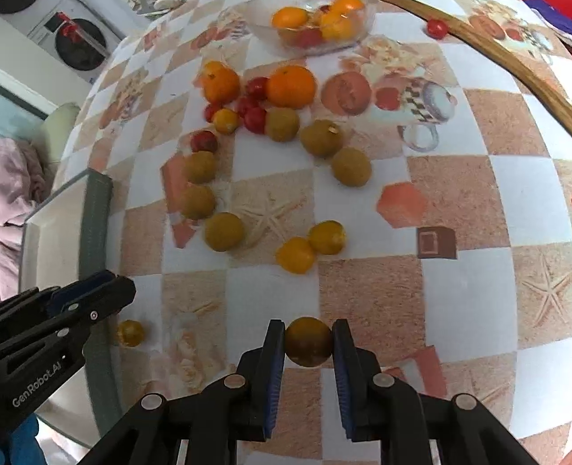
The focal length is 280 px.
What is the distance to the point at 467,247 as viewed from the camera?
5.57 inches

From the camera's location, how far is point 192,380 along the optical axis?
0.575ft

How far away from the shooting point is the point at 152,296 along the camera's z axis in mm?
207

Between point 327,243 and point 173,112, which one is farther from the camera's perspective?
point 173,112

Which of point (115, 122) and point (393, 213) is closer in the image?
point (393, 213)

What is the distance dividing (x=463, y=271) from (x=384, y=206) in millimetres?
64

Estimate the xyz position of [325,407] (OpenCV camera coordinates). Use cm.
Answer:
(2.3, 10.6, 14.3)

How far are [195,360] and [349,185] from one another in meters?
0.162

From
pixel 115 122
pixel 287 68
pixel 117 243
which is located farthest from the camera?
pixel 115 122

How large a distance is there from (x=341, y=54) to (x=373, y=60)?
31 mm

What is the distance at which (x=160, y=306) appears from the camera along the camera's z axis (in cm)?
20.1

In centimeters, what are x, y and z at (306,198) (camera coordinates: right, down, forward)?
(1.4, -2.3, 18.4)

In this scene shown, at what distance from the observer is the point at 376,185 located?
0.560 feet

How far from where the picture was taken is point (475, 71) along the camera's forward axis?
16.8cm

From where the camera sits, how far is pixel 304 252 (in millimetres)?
159

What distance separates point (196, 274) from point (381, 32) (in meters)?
0.278

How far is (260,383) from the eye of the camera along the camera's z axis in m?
0.072

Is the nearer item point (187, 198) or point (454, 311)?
point (454, 311)

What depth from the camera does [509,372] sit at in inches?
4.34

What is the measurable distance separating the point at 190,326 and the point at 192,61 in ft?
1.005

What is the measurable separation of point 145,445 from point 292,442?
0.136m

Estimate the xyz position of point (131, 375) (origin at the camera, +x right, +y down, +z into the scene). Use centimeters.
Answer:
(-14.4, 12.4, 19.6)

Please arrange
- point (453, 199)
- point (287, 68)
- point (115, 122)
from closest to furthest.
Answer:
point (453, 199), point (287, 68), point (115, 122)
